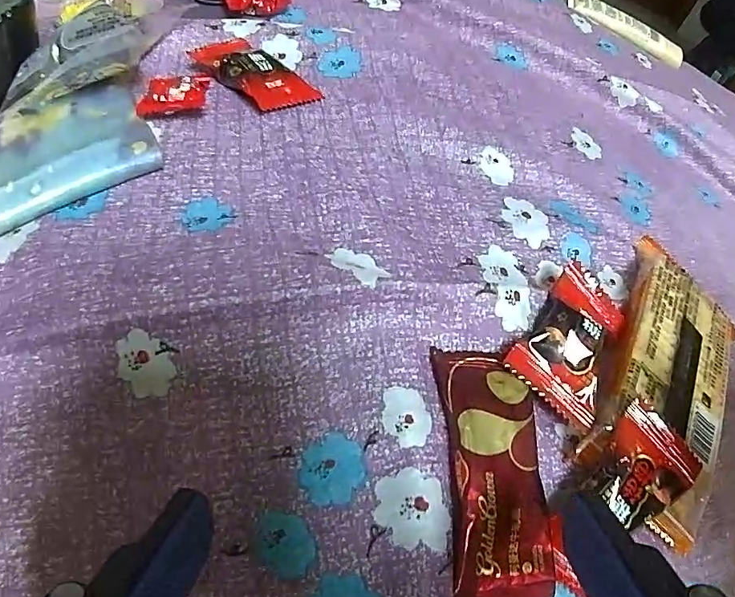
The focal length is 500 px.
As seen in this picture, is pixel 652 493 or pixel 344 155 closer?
pixel 652 493

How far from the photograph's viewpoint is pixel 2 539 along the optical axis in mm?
98

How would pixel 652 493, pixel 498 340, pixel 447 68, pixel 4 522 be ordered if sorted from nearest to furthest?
pixel 4 522
pixel 652 493
pixel 498 340
pixel 447 68

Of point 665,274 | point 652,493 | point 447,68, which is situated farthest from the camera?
point 447,68

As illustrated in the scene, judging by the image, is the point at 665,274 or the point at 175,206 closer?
the point at 175,206

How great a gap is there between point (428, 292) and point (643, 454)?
0.091 metres

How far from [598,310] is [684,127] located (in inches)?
10.73

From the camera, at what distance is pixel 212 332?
0.146 metres

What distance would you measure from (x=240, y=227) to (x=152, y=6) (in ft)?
0.459

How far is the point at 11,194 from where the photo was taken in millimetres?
151

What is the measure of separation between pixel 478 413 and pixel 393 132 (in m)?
0.137

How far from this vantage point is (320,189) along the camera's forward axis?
0.189 meters

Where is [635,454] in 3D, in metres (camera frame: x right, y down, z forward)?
(0.086, 0.047, 0.134)

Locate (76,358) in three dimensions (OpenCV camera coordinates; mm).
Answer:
(-89, 15, 131)

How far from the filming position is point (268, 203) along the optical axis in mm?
180

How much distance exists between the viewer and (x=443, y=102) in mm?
246

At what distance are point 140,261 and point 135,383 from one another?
0.044m

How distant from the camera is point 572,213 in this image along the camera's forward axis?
22.4 cm

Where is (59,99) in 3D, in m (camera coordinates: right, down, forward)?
(-0.144, -0.099, 0.188)

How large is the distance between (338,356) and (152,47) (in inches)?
7.79

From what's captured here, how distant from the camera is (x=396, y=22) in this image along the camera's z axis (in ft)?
0.943

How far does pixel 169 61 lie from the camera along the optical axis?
21.6 centimetres

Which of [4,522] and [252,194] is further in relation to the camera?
[252,194]
